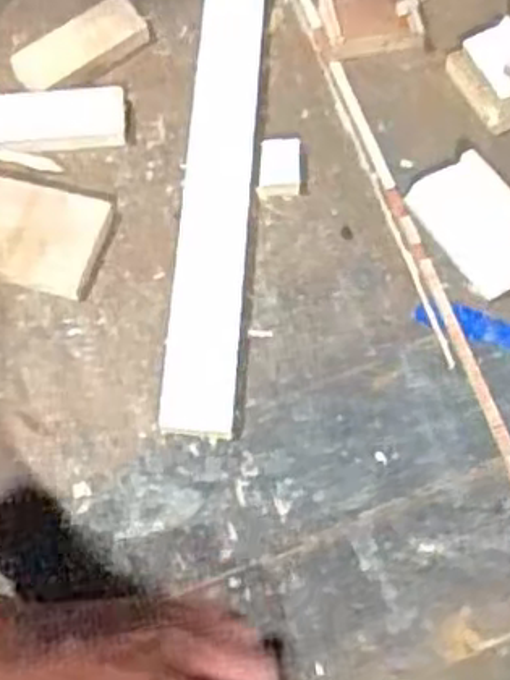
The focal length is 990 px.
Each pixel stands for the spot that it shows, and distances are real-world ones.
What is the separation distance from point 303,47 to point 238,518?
0.357 m

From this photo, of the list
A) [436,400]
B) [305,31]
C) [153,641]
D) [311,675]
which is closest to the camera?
[153,641]

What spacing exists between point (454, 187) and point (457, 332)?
4.04 inches

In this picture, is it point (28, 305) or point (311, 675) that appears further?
point (28, 305)

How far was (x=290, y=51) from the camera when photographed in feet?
2.415

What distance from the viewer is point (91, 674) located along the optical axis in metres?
0.490

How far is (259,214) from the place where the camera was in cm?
68.5

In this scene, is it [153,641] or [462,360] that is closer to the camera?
[153,641]

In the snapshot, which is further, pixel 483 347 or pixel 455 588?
pixel 483 347

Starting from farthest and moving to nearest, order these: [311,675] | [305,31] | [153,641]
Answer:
[305,31], [311,675], [153,641]

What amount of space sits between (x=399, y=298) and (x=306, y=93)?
7.10 inches

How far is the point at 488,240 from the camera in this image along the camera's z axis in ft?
2.131

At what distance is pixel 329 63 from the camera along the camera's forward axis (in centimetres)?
73.1

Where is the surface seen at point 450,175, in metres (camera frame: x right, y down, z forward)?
(0.134, -0.112, 0.665)

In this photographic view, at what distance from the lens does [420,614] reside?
571mm

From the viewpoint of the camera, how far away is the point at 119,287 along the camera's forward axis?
0.668 metres

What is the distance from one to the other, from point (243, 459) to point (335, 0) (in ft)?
1.173

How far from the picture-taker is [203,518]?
1.978 ft

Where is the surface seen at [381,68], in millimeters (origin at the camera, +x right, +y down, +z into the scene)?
(95, -205, 733)

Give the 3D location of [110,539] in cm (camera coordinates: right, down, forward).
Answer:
(-8.5, 11.9, 60.2)

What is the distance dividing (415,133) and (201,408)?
0.260 meters

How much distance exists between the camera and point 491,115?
0.691m

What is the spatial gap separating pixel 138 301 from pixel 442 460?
8.84 inches
